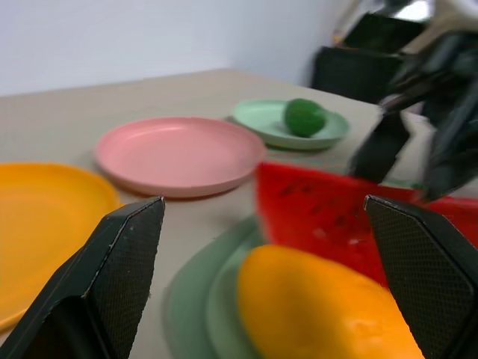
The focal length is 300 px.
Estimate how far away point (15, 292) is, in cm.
18.5
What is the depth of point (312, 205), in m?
0.217
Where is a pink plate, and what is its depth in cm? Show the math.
Position in the image: (176, 157)
Endpoints: (96, 157), (263, 157)
Apparent size = 263 − 96 = 167 px
Actual size ≈ 18.6 cm
Distance from the camera = focal length × actual size ÷ apparent size = 300 × 18.6 ÷ 167 = 33.4 cm
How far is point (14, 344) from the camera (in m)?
0.051
